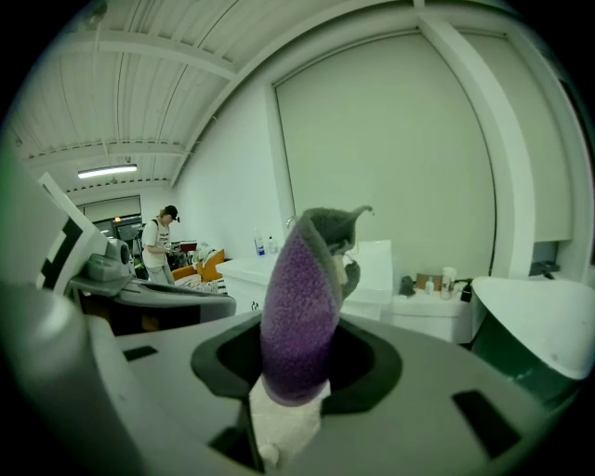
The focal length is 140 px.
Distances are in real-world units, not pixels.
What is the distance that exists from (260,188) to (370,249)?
100.4 cm

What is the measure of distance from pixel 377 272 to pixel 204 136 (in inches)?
111.83

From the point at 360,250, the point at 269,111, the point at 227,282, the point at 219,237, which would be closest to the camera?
the point at 360,250

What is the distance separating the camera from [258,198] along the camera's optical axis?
47.90 inches

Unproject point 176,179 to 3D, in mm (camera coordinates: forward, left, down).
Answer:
(2901, 3317, -1634)

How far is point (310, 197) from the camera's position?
3.727 ft

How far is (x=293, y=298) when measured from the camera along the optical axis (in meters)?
0.07

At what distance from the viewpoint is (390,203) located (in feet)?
2.69

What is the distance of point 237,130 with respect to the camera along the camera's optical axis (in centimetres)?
123.9

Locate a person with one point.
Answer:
(156, 243)

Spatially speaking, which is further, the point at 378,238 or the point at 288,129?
the point at 288,129

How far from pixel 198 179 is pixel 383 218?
2.68 m

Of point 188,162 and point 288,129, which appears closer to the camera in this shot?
point 288,129

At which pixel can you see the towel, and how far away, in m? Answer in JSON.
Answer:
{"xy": [300, 306], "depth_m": 0.066}

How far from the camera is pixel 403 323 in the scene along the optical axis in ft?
2.35

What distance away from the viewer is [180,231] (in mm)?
3236

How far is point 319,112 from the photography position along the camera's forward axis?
2.989 ft

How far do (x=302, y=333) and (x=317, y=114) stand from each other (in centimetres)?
138.9

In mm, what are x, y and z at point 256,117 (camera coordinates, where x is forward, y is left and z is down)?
(1066, 413, -1181)
